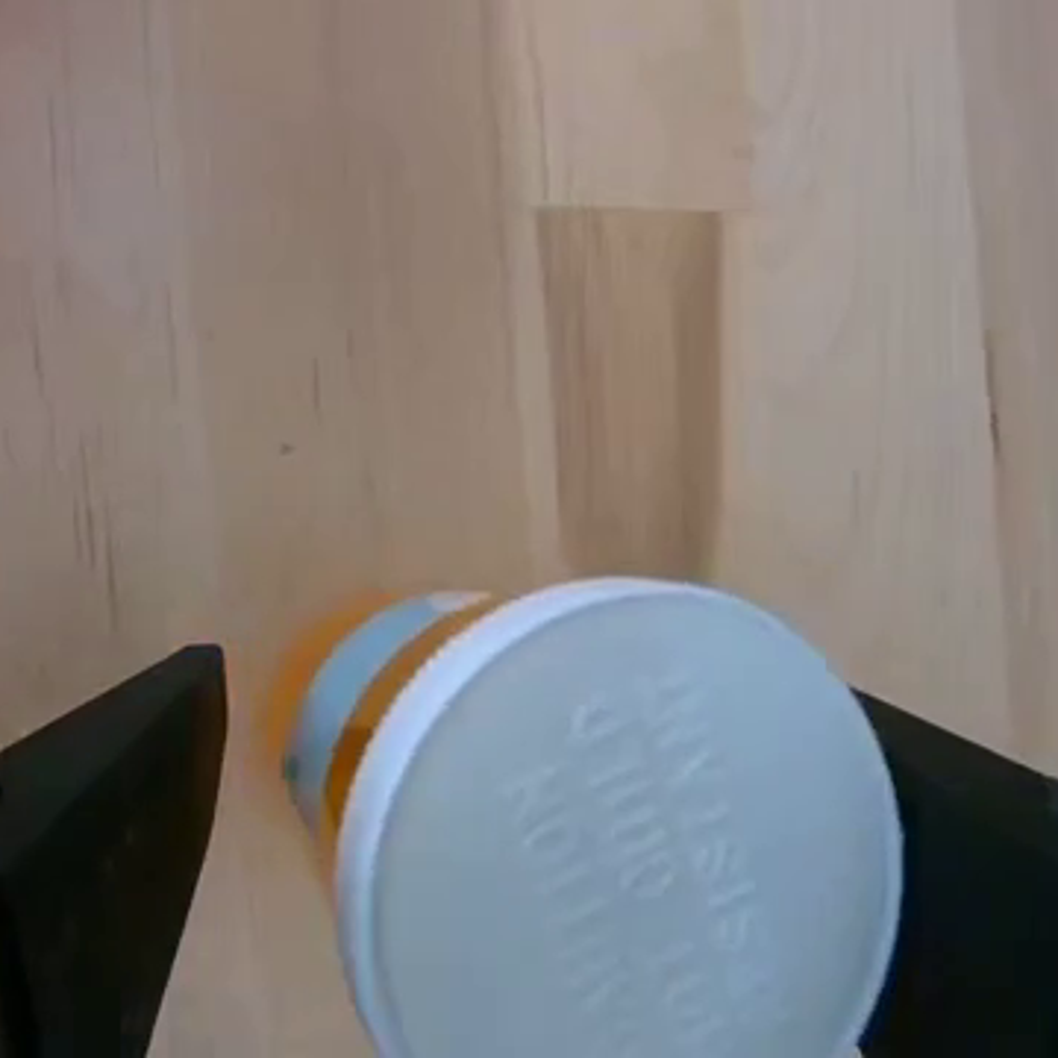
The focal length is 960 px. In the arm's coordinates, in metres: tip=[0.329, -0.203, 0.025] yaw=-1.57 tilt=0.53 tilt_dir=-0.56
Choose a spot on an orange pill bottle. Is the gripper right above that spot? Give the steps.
Orange pill bottle: pixel (595, 809)
Spot straight below the gripper: (497, 704)
Gap right in the image ≈ -0.008 m (measured in the arm's xy plane; from this camera angle, the point appears right of the landing spot)
Gap up in the image ≈ -0.004 m
Image right, in the arm's axes = (cos(yaw), sin(yaw)) = (cos(-1.57), sin(-1.57)) = (0.001, -1.000)
Image up, in the arm's axes = (-sin(yaw), cos(yaw)) = (1.000, 0.001)
Move = gap right · image right + gap up · image up = -0.008 · (0.001, -1.000) + (-0.004) · (1.000, 0.001) = (-0.004, 0.008) m
Goal = tip + move = (0.329, -0.203) + (-0.004, 0.008) = (0.325, -0.195) m
Length of the move = √((-0.004)² + 0.008²) = 0.009 m
Lined up (within 0.02 m)? 0.009 < 0.02, so yes
